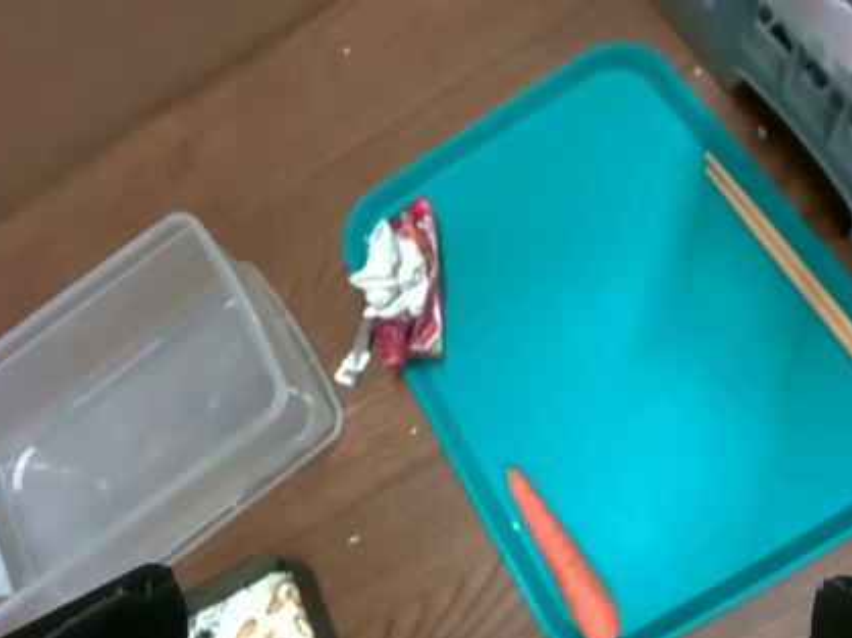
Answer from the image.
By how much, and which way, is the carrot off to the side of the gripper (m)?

Estimate: 0.058 m right.

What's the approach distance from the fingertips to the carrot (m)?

Still 0.243 m.

